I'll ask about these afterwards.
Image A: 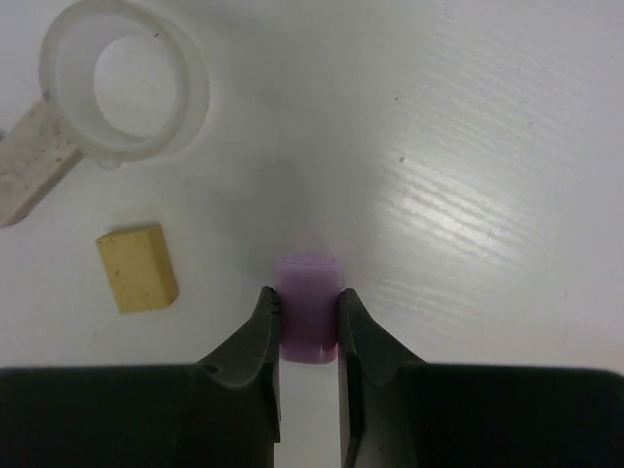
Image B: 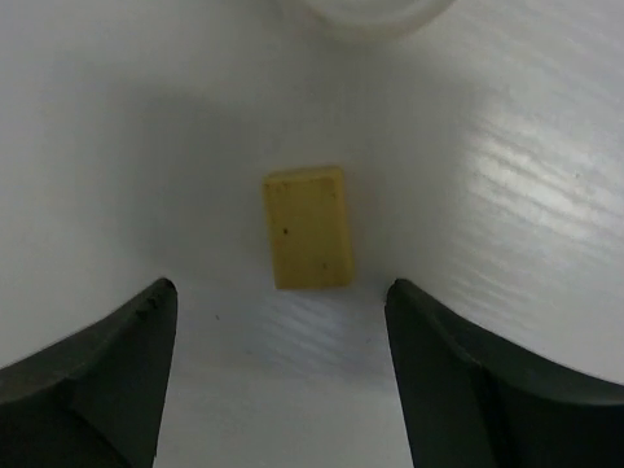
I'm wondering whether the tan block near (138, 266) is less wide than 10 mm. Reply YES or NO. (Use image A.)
NO
